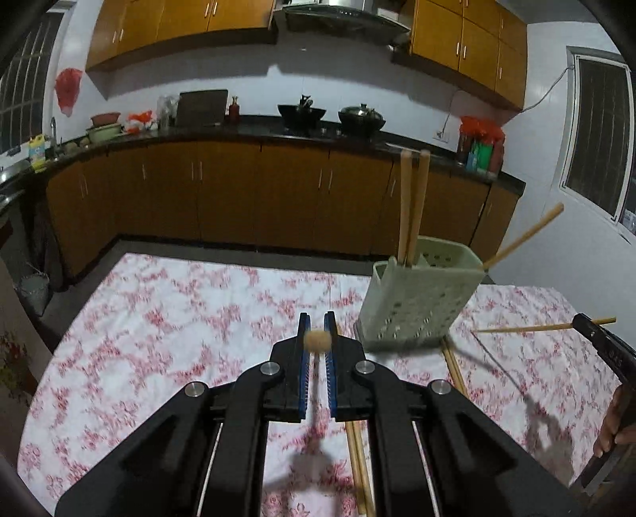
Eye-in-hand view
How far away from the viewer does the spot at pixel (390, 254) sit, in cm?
I'd estimate 167.7 centimeters.
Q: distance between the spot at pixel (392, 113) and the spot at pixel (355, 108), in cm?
My estimate is 49.5 centimeters.
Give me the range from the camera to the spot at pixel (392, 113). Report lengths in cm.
162.8 centimeters, roughly.
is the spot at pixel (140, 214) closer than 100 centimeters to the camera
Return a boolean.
false
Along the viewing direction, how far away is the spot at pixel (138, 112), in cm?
Somewhere near 140.9 centimeters.
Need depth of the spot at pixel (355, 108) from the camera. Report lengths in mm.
1343 millimeters from the camera.
